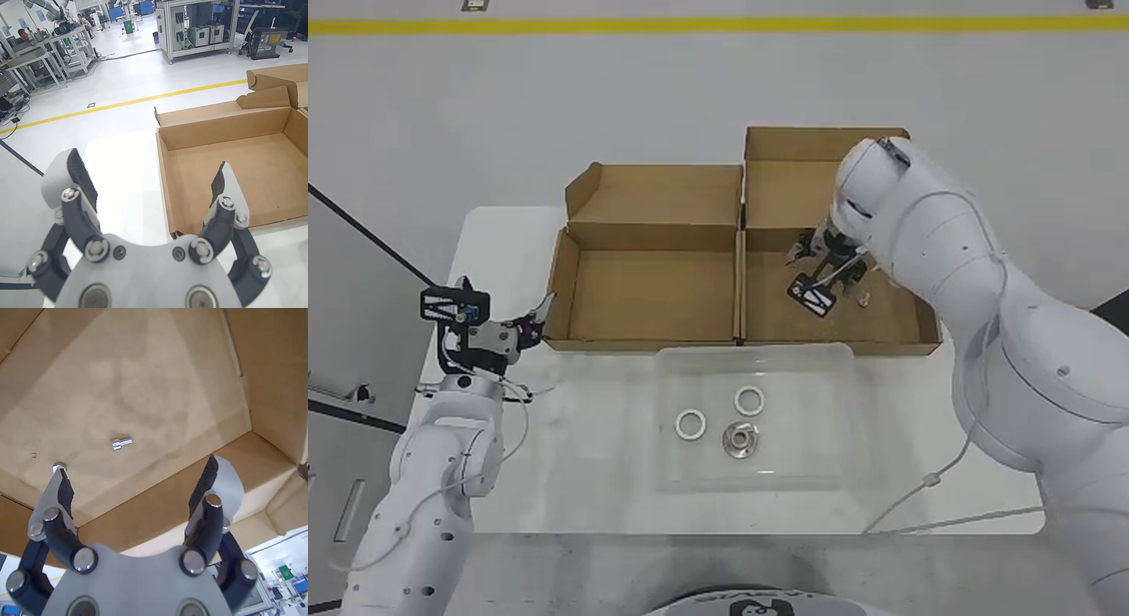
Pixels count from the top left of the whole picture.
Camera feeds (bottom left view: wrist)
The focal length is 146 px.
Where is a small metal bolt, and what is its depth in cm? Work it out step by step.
Position in the image: (122, 443)
Edge pixels: (112, 445), (132, 441)
Span in pixels = sqrt((132 - 112)^2 + (445 - 441)^2) = 20 px
Physical span ≈ 2.2 cm
Depth = focal length * physical span / span in pixels = 146 * 2.2 / 20 = 16.1 cm
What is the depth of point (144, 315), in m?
0.099
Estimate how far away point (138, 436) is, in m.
0.161
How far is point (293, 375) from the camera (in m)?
0.083
